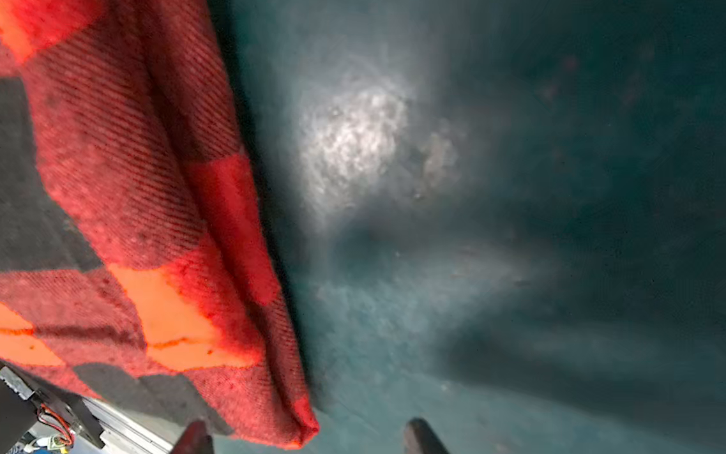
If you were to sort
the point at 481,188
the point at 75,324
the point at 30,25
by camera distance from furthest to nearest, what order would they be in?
the point at 75,324, the point at 481,188, the point at 30,25

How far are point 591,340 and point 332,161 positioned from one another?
2.17 inches

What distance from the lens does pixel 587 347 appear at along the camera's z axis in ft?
0.284

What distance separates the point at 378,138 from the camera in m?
0.077

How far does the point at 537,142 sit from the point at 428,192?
1.9cm

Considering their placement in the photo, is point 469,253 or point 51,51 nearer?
point 51,51

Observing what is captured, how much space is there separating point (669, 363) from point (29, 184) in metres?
0.121

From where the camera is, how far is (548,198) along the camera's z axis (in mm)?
73

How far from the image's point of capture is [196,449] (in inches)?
3.39

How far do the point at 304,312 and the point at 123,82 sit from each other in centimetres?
7.4

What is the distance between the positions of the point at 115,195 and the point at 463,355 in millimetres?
79

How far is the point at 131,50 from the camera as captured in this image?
0.206 ft

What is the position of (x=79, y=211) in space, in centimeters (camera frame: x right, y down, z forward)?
(-5.2, -0.3, 7.1)

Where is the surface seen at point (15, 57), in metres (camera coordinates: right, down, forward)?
(-0.055, -0.025, 0.059)

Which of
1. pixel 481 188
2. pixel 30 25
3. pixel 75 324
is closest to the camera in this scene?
pixel 30 25

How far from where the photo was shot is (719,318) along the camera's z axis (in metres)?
0.074

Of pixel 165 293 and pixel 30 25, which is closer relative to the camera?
pixel 30 25

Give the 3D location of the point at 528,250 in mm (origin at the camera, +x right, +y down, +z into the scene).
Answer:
(27, 3, 79)

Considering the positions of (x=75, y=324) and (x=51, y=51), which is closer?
(x=51, y=51)

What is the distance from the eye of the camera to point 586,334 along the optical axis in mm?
85

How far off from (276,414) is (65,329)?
0.060 meters

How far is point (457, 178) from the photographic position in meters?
0.076

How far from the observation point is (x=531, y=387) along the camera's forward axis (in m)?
0.098
